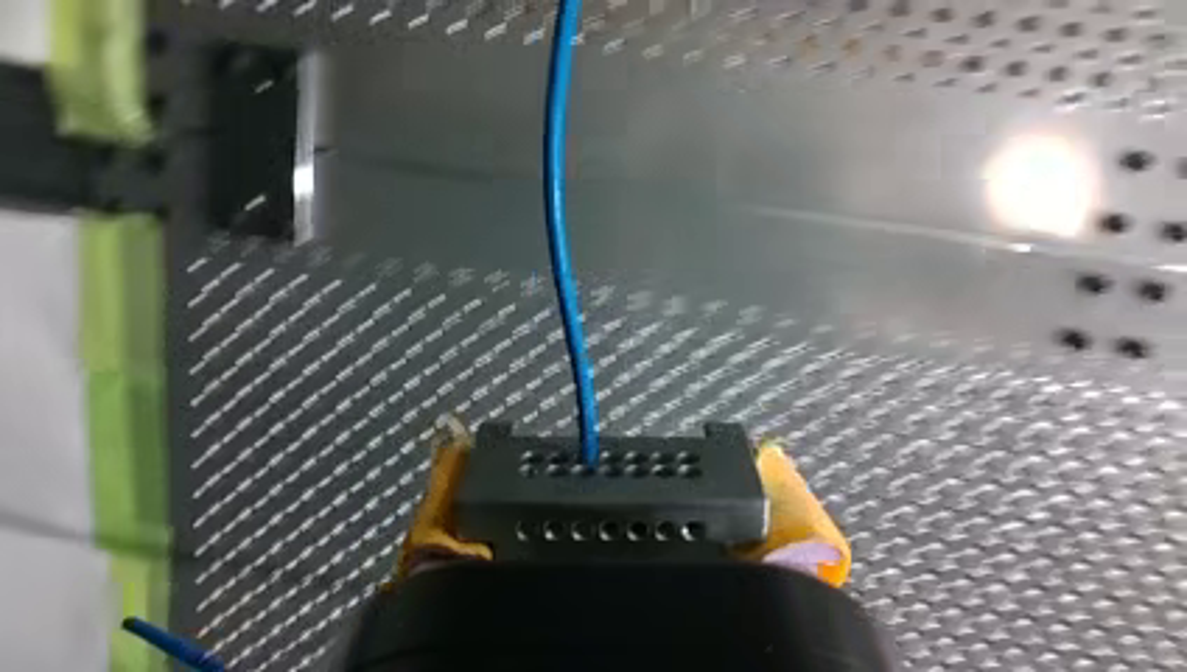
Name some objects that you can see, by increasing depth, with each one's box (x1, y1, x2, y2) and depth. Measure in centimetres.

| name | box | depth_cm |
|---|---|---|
| perforated metal panel | [160, 0, 1187, 669] | 43.6 |
| green tape | [48, 0, 151, 146] | 45.0 |
| green tape | [81, 216, 171, 672] | 48.3 |

